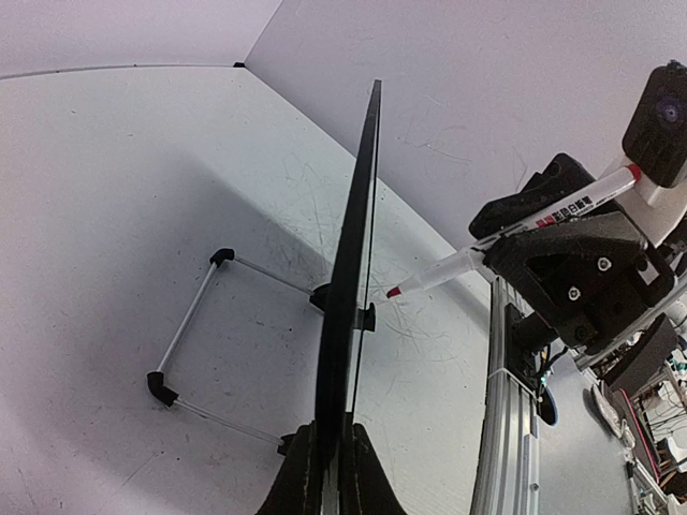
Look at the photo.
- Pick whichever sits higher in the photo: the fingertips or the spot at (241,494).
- the fingertips
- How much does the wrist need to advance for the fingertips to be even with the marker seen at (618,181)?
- 6.6 cm
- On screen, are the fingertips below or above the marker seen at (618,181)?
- below
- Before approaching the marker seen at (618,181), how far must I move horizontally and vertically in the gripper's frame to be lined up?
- right 12.6 cm, up 6.0 cm
